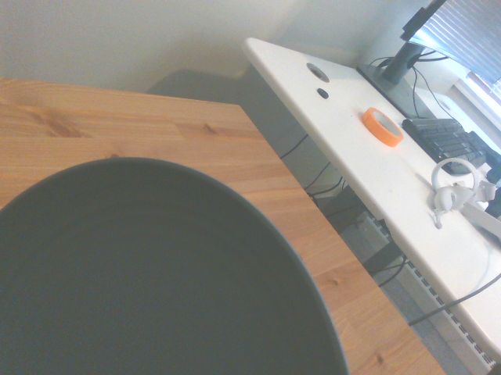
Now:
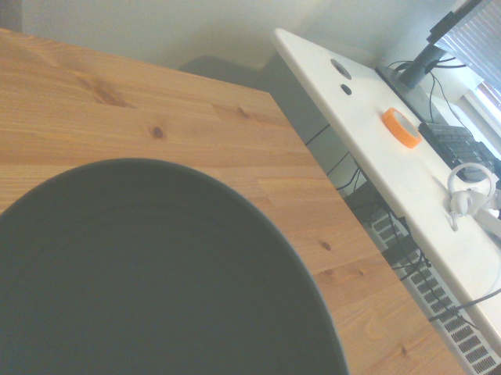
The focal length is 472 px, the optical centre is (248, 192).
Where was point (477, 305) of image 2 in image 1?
[461, 304]
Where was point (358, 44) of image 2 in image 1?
[337, 45]
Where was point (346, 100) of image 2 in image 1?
[322, 104]
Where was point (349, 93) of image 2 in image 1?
[326, 96]
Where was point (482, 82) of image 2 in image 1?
[470, 71]
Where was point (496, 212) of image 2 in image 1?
[485, 204]
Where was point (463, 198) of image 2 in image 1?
[446, 194]
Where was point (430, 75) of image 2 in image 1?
[412, 69]
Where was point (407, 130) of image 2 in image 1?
[387, 129]
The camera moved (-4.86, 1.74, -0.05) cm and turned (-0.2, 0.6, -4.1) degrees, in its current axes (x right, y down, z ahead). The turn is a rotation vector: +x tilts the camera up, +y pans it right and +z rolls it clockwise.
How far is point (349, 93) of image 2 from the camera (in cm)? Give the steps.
In image 1: (326, 96)
Lens distortion: small
Without the rotation = (326, 96) rotated by (0.2, -0.6, 4.1) degrees = (328, 100)
Parallax in x = 328 − 349 = -21 px
Pixels from centre = 328 − 248 = 80 px
Depth = (focal length × move right − pixels from centre × move ahead) ÷ parallax = (472 × (-4.86) − 80 × (-0.05)) ÷ (-21) = (-2293.92 − (-4)) ÷ (-21) = -2289.92 ÷ (-21) = 109.0 cm
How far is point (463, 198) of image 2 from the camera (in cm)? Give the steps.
In image 1: (446, 194)
Lens distortion: small
Without the rotation = (446, 194) rotated by (0.2, -0.6, 4.1) degrees = (440, 206)
Parallax in x = 440 − 463 = -23 px
Pixels from centre = 440 − 248 = 192 px
Depth = (focal length × move right − pixels from centre × move ahead) ÷ parallax = (472 × (-4.86) − 192 × (-0.05)) ÷ (-23) = (-2293.92 − (-9.6)) ÷ (-23) = -2284.32 ÷ (-23) = 99.3 cm
